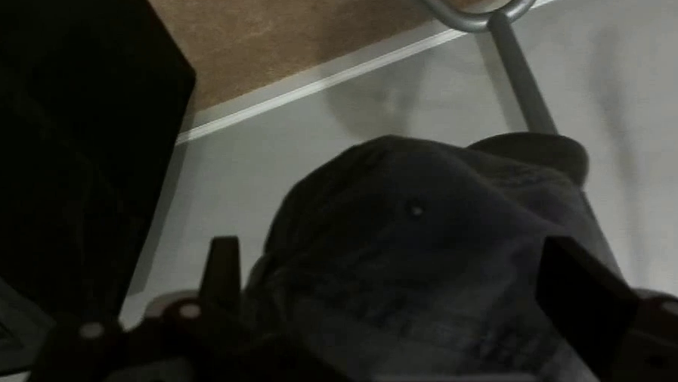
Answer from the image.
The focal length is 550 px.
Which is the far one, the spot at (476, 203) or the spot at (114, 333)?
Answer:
In terms of distance to the camera, between the spot at (476, 203) and the spot at (114, 333) the larger belongs to the spot at (476, 203).
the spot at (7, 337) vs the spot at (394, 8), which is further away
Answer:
Between the spot at (394, 8) and the spot at (7, 337), the one that lies farther from the camera is the spot at (394, 8).
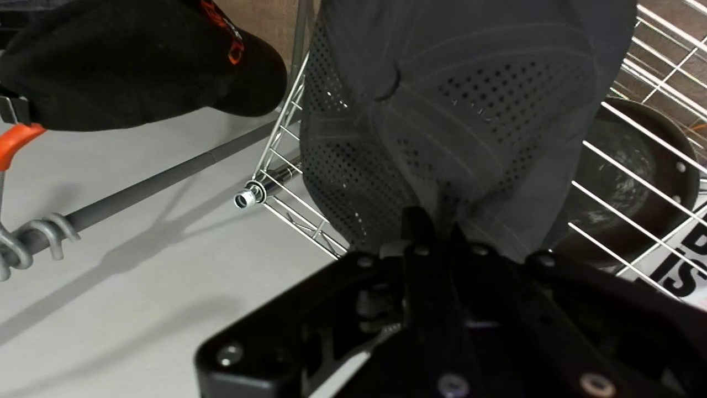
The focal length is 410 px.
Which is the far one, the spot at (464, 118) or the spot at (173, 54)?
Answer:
In terms of distance to the camera, between the spot at (464, 118) and the spot at (173, 54) the larger belongs to the spot at (173, 54).
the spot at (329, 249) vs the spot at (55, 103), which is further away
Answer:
Between the spot at (55, 103) and the spot at (329, 249), the one that lies farther from the camera is the spot at (329, 249).
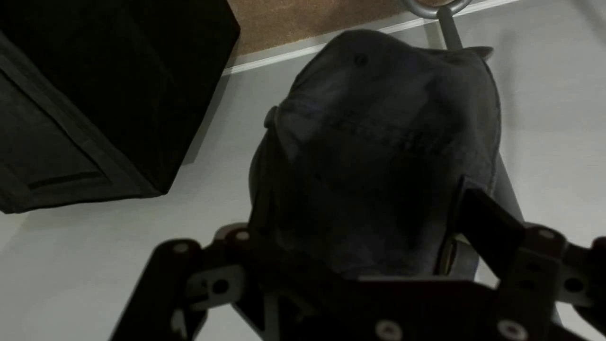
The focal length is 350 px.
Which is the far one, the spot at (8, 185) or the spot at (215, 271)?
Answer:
In terms of distance to the camera, between the spot at (8, 185) and the spot at (215, 271) the larger belongs to the spot at (8, 185).
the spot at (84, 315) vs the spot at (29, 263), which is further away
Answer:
Between the spot at (29, 263) and the spot at (84, 315), the one that lies farther from the camera is the spot at (29, 263).
